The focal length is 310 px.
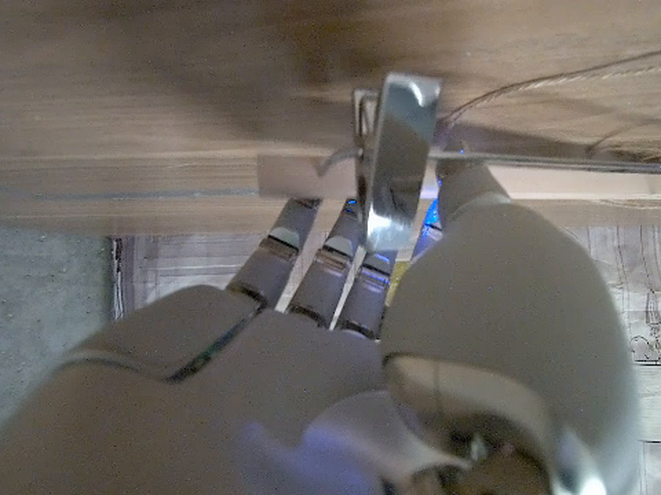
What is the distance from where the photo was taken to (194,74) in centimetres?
13.4

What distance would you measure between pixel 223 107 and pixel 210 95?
0.010 metres

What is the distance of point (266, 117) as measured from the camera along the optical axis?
163 mm

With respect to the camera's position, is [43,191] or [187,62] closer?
[187,62]

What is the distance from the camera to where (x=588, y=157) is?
0.182m

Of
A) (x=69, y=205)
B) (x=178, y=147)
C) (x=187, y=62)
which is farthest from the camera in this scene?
(x=69, y=205)

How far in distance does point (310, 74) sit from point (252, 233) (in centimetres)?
45.3

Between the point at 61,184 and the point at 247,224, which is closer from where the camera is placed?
the point at 61,184

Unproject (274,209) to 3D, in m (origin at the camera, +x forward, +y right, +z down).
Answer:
(0.376, -0.062, -0.040)

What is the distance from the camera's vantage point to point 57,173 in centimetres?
26.9

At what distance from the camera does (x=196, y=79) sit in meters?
0.136

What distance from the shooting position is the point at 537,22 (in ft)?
0.296

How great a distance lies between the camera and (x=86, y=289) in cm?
64.2

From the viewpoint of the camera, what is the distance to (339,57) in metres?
0.115

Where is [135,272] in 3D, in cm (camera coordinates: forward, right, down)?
(62.5, -34.9, 4.5)

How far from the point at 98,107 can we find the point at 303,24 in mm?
117

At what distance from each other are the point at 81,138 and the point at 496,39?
0.724 ft
